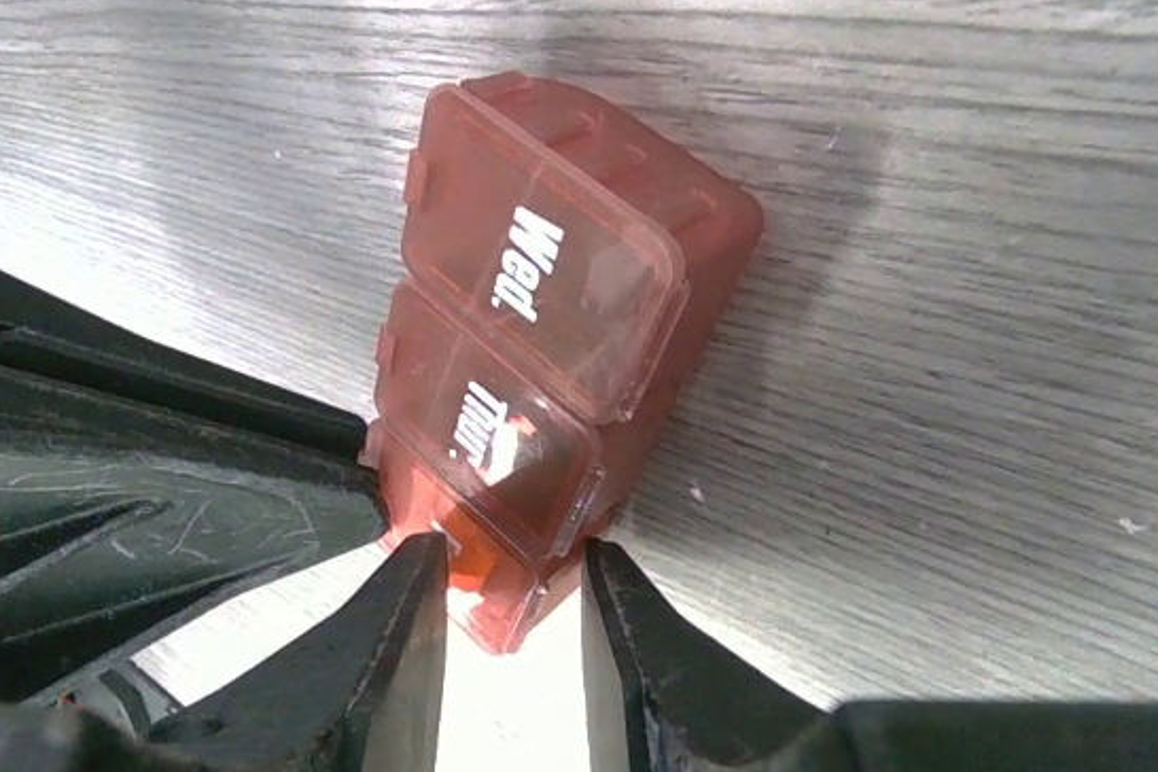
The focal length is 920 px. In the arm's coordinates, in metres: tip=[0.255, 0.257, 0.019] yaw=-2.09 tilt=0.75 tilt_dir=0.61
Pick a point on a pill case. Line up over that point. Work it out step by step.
Pill case: pixel (539, 325)
Spot straight below the gripper: (510, 556)
Error right in the picture ≈ 0.013 m
Error up in the picture ≈ 0.048 m
Picture right, in the arm's axes = (cos(yaw), sin(yaw)) = (cos(-2.09), sin(-2.09)) = (-0.496, -0.868)
Picture up, in the arm's axes = (-sin(yaw), cos(yaw)) = (0.868, -0.496)
Move = error right × picture right + error up × picture up = 0.013 × (-0.496, -0.868) + 0.048 × (0.868, -0.496) = (0.035, -0.035) m
Goal = tip + move = (0.255, 0.257) + (0.035, -0.035) = (0.290, 0.222) m
Length of the move = √(0.035² + (-0.035)²) = 0.049 m
Lined up to begin with (within 0.02 m)? 0.049 ≥ 0.02, so no
